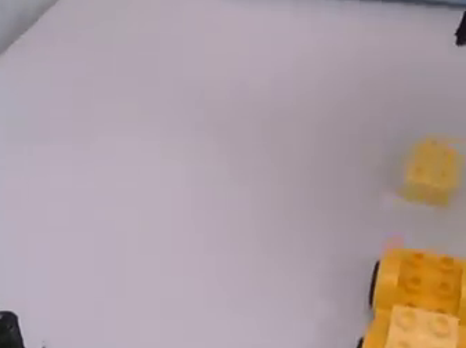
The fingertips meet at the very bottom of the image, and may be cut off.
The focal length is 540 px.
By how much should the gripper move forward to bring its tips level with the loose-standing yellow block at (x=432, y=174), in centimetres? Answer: Around 23.5 centimetres
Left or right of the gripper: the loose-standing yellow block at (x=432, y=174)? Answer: Right
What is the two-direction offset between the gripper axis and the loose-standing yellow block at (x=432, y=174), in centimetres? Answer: Right by 9.6 centimetres; down by 9.6 centimetres
